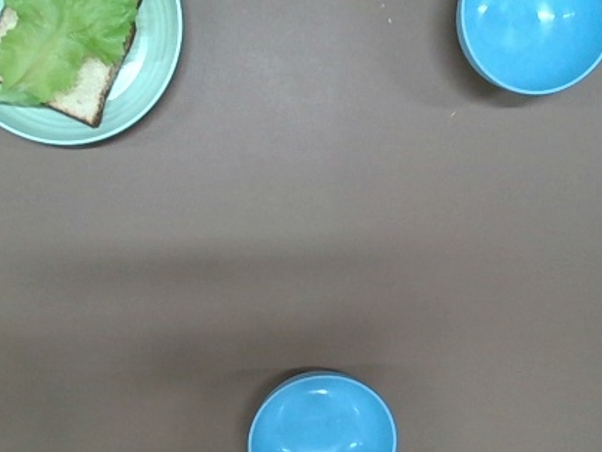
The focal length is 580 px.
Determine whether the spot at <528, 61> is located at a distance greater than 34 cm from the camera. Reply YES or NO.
YES

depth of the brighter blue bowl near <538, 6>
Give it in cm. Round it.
Approximately 53 cm

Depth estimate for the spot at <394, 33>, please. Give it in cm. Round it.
Approximately 53 cm

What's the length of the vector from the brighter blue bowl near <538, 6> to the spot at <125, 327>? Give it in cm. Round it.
Approximately 47 cm

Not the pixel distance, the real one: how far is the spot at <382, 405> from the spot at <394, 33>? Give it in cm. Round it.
Approximately 33 cm

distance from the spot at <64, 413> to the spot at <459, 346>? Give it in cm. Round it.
Approximately 39 cm

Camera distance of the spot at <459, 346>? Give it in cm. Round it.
Approximately 57 cm

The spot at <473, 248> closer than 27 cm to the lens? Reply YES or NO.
NO

